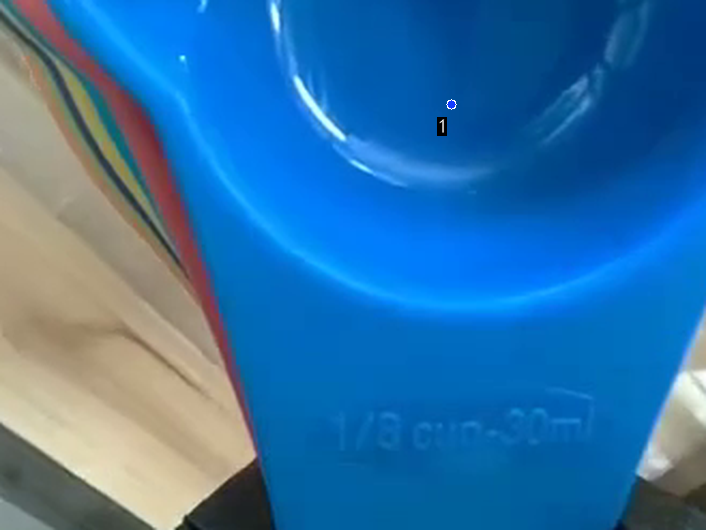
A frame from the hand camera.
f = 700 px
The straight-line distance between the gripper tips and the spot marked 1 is 6cm.
